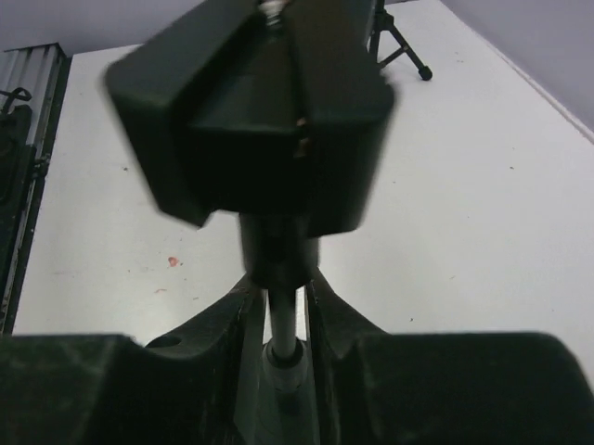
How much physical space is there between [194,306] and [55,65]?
0.569 m

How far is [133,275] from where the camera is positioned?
1.254 feet

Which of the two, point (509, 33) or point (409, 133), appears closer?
point (409, 133)

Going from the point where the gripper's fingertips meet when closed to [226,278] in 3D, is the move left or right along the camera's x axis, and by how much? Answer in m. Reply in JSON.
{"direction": "left", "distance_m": 0.069}

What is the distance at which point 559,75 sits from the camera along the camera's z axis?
0.522m

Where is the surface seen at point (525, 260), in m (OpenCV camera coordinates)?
(0.235, 0.038, 0.375)

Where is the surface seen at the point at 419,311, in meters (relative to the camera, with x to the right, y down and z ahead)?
(0.115, 0.084, 0.348)

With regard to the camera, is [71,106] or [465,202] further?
[71,106]

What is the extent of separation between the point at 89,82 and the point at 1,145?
0.591 feet

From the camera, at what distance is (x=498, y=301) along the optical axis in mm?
351

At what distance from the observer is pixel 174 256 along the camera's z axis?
39.4 centimetres

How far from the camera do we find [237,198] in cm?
7.0

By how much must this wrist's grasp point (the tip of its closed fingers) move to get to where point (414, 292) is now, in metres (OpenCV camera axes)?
(0.120, 0.048, 0.211)

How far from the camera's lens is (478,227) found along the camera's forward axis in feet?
1.320

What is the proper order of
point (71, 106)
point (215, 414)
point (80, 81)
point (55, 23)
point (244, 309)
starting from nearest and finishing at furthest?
1. point (215, 414)
2. point (244, 309)
3. point (71, 106)
4. point (80, 81)
5. point (55, 23)

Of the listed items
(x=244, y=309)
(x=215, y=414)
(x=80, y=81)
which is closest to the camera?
(x=215, y=414)

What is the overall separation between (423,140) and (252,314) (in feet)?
1.443

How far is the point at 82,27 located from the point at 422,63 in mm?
605

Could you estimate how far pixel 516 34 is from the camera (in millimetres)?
578

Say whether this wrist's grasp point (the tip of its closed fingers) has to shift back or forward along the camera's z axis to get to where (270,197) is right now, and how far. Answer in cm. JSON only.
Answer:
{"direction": "back", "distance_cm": 8.0}

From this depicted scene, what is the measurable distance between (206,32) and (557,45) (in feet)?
2.064

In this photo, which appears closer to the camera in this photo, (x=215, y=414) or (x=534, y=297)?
(x=215, y=414)

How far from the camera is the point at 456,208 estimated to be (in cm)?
41.9

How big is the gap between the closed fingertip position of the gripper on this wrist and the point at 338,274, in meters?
0.232

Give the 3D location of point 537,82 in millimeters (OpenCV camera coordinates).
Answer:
(368, -219, 556)

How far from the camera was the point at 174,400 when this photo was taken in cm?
5.1

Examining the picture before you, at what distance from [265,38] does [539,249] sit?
40.8 centimetres
